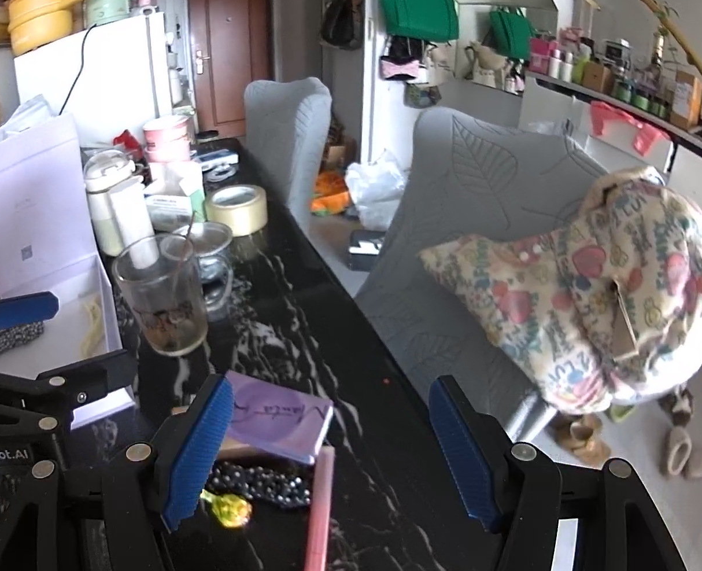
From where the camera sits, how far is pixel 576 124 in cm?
111.1

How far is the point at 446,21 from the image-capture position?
1459 millimetres

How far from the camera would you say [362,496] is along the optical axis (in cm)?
24.5

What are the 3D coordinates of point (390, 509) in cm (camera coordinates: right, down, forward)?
(3.3, 17.4, 23.7)

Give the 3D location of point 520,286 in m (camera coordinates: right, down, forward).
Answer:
(0.175, 0.001, 0.337)

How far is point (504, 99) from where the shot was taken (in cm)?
174.9

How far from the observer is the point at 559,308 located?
29.9 cm

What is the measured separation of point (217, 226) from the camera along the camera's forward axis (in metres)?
0.46

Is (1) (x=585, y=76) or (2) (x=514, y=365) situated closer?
(2) (x=514, y=365)

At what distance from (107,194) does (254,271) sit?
0.25m

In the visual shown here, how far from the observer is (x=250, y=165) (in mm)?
813

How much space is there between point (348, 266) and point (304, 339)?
4.375 feet

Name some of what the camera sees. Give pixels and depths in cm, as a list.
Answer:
- pink stick (319, 520): 21.7 cm

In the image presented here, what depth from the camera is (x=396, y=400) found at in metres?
0.32

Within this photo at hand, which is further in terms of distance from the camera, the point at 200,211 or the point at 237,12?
the point at 237,12

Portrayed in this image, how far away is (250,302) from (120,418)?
208 mm

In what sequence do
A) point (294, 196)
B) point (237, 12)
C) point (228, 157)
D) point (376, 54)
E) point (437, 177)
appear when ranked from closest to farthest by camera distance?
point (437, 177), point (294, 196), point (228, 157), point (376, 54), point (237, 12)

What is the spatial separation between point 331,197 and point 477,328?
171.3 cm
